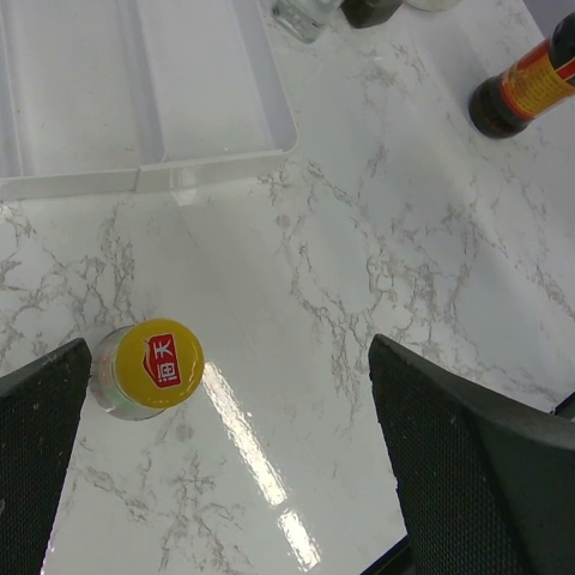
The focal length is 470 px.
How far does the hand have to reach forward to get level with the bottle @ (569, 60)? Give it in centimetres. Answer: About 32.2 cm along the axis.
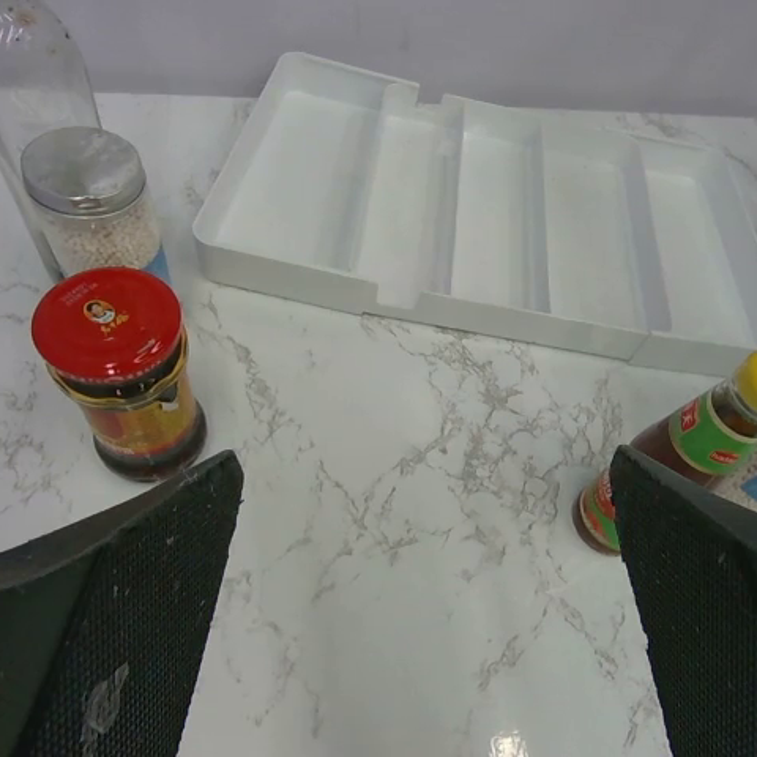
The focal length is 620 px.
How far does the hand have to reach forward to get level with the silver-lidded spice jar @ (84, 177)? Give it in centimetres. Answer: About 19.9 cm along the axis.
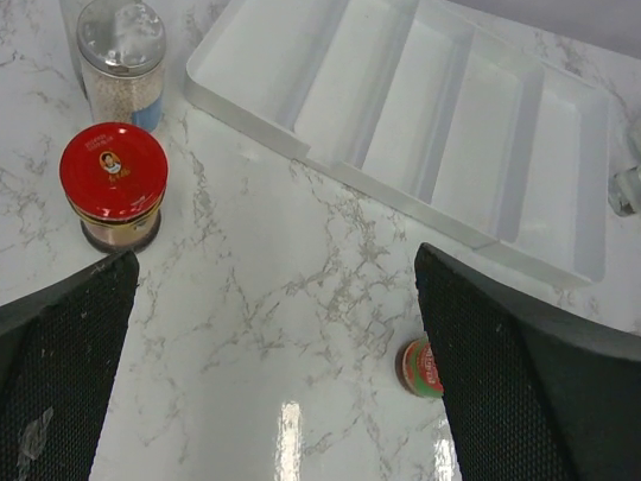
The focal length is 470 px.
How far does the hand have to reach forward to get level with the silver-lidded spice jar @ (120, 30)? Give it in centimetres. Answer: About 19.9 cm along the axis.
